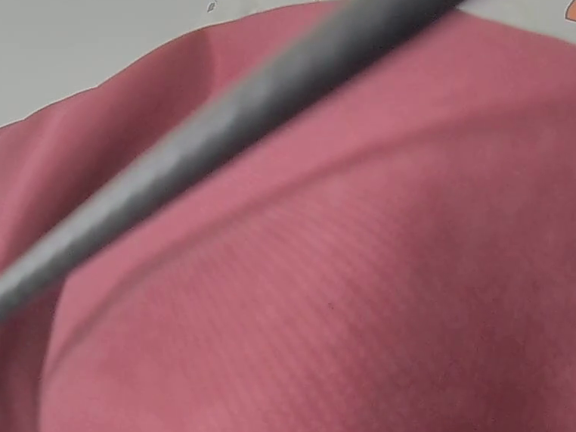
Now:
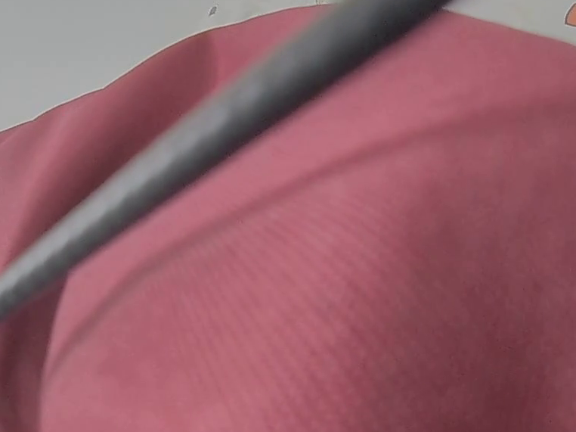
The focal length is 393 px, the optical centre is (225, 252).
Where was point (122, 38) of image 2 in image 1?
[120, 36]
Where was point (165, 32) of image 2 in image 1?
[163, 29]
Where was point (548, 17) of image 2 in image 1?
[549, 14]
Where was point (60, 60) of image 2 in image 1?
[58, 57]
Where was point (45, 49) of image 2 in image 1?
[43, 47]
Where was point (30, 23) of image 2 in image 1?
[28, 20]
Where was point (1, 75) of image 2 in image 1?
out of view
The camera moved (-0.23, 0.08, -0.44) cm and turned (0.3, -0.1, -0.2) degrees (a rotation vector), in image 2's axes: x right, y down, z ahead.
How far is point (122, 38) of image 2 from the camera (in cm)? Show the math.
Match in image 1: (120, 36)
Lens distortion: too large to triangulate
Depth by eye ~ 110.3 cm
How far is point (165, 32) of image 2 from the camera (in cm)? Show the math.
Match in image 1: (163, 29)
Lens distortion: too large to triangulate
Depth by eye ~ 106.2 cm
